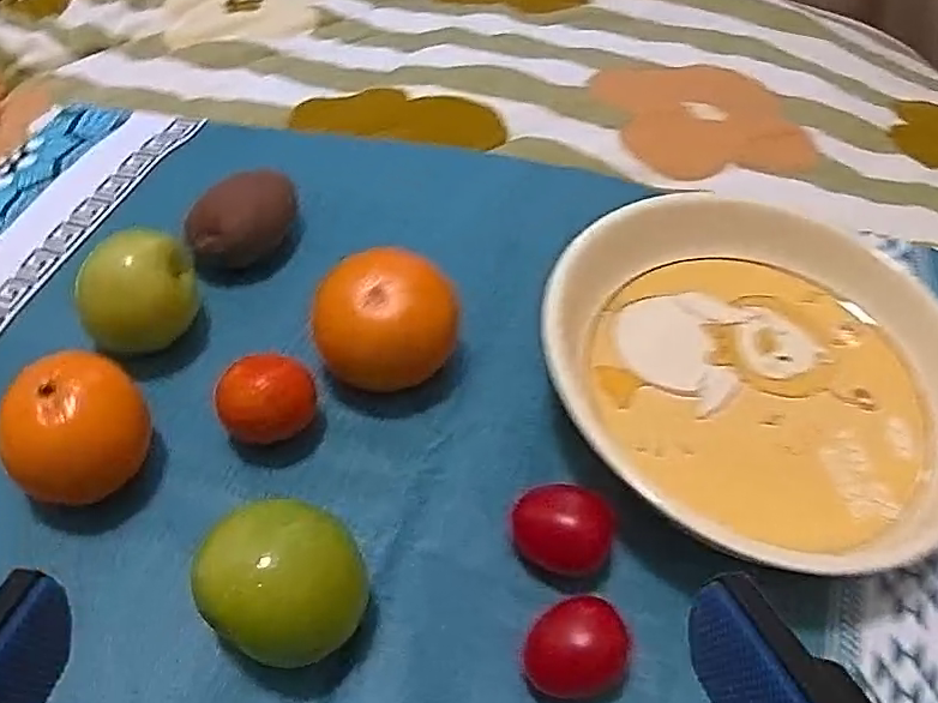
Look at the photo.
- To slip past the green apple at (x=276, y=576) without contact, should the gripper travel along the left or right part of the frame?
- Right
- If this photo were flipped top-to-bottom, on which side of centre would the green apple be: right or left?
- Left
